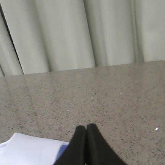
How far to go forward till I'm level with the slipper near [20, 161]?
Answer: 10.6 cm.
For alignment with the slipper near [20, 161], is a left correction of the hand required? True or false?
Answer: True.
